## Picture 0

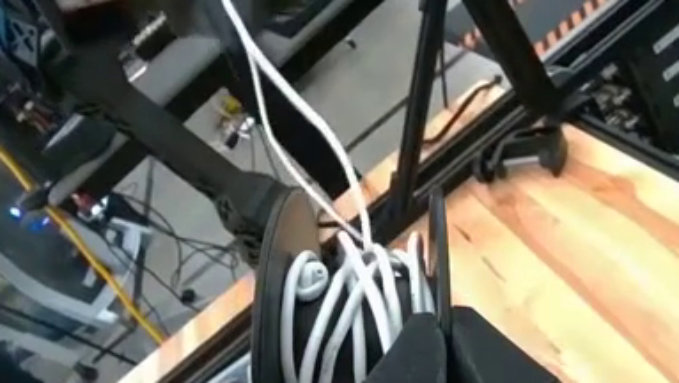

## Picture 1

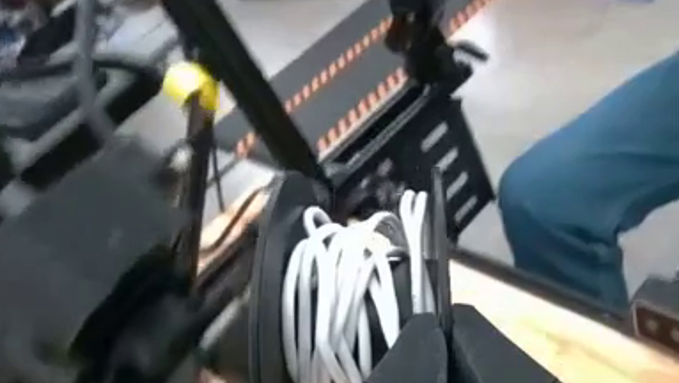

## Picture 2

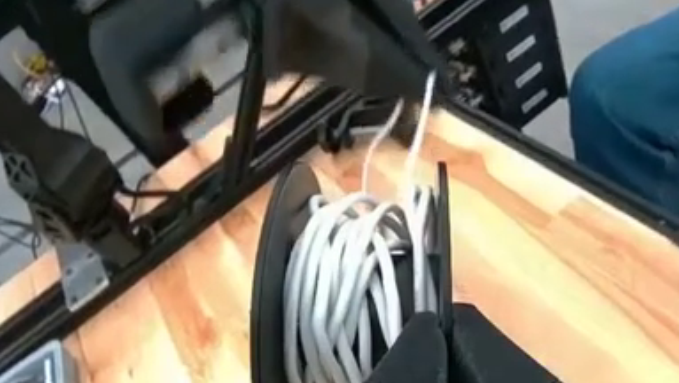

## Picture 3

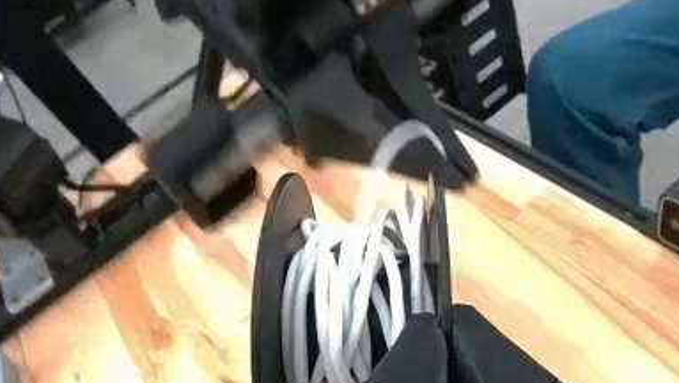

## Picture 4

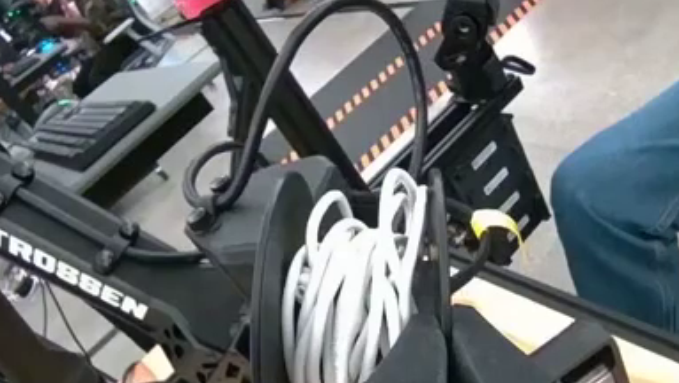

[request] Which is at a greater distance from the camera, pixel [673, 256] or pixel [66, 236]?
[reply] Pixel [673, 256].
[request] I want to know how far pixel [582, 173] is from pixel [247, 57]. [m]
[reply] 0.41 m.
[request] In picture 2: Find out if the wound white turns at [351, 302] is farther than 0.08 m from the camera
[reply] Yes.
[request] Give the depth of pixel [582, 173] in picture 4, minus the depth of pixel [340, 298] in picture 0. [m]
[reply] 0.55 m.
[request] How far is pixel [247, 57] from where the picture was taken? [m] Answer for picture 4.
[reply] 0.56 m.
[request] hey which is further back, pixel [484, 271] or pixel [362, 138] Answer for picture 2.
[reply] Pixel [362, 138].
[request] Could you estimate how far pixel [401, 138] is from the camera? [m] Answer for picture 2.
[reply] 0.61 m.
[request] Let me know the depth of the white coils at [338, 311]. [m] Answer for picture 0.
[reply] 0.12 m.
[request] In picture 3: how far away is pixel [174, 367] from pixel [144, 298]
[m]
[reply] 0.10 m.
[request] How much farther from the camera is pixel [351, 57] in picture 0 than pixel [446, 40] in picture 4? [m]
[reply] 2.91 m.
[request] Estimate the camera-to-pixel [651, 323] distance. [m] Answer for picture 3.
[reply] 0.35 m.
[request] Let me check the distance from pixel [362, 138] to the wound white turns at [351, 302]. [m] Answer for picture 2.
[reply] 0.54 m.
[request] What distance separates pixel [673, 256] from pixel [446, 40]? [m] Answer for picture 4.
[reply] 0.38 m.
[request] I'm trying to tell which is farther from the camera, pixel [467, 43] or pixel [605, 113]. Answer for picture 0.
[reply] Pixel [467, 43].
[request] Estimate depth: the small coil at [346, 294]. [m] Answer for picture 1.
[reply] 0.12 m.
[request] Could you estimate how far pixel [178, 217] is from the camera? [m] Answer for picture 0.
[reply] 3.30 m.
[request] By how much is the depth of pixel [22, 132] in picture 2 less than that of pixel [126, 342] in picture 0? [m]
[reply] 1.85 m.
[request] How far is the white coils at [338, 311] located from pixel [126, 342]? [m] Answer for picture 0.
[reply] 2.51 m.
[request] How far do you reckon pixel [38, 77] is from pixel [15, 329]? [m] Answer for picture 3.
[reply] 0.47 m.
